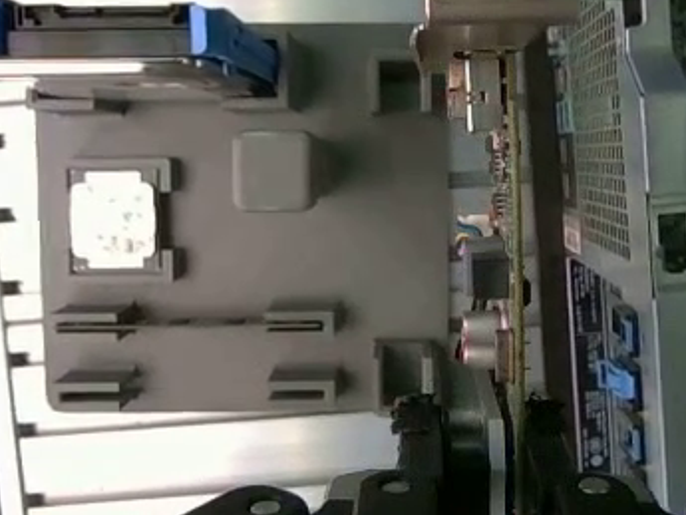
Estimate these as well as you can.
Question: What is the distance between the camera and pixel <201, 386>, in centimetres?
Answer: It's about 43.9cm away.

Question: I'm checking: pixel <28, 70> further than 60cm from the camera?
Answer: no

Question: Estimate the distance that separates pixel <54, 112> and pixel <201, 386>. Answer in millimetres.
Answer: About 164mm.

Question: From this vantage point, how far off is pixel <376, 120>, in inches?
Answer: It's roughly 16.2in from the lens.

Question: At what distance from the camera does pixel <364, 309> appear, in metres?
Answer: The camera is 0.427m from pixel <364, 309>.

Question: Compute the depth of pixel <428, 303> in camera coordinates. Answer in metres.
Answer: Estimated at 0.424m.

